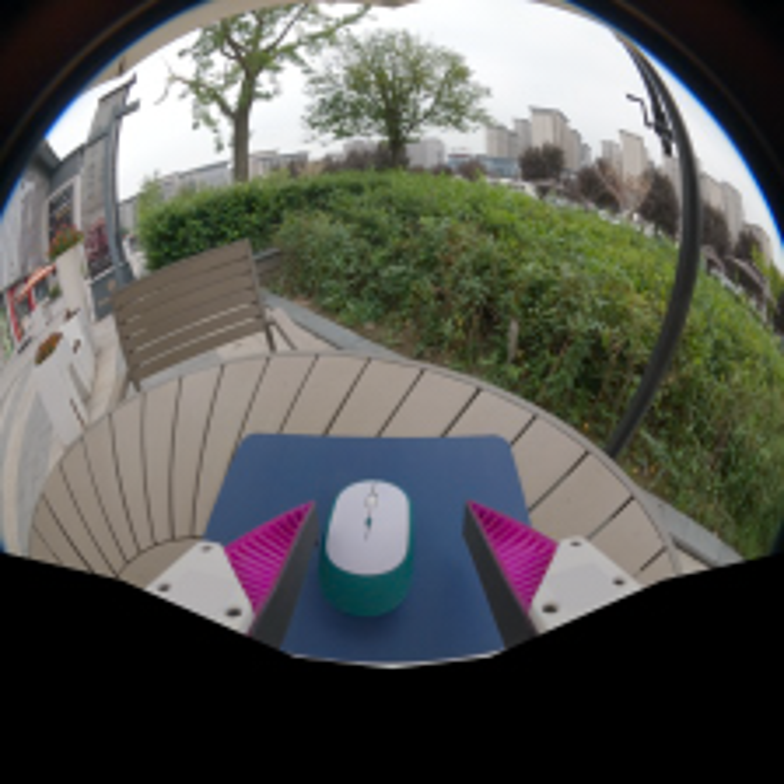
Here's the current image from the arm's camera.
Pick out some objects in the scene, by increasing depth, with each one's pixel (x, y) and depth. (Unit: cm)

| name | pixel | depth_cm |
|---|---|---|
| blue mouse pad | [446, 614] | 15.6 |
| brown slatted chair | [201, 302] | 70.2 |

